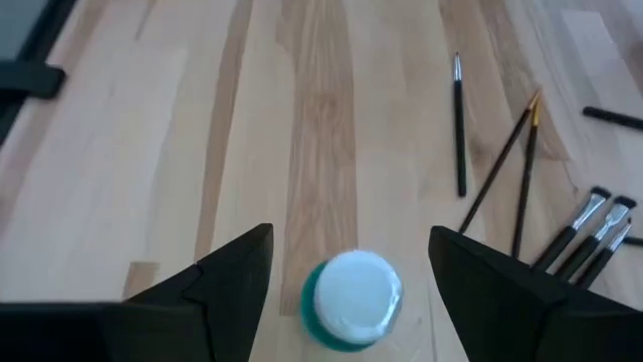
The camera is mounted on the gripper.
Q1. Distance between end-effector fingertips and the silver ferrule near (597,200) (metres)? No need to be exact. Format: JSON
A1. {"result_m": 0.23}

